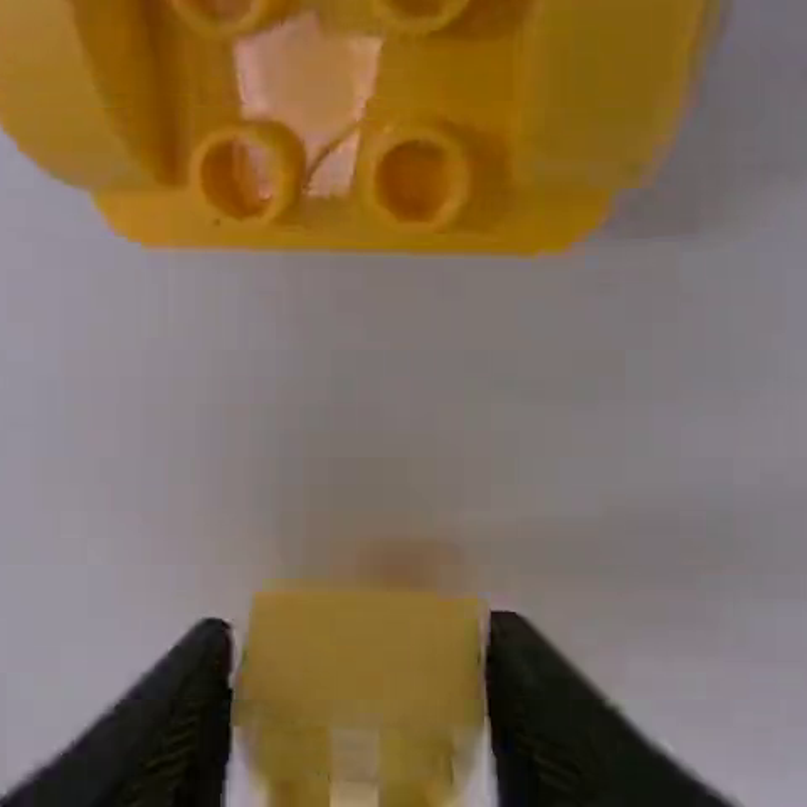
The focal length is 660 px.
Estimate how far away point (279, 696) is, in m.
0.084
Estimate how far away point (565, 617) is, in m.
0.112
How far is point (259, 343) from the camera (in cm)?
9.3
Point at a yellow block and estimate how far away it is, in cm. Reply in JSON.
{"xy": [360, 681], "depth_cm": 8.5}
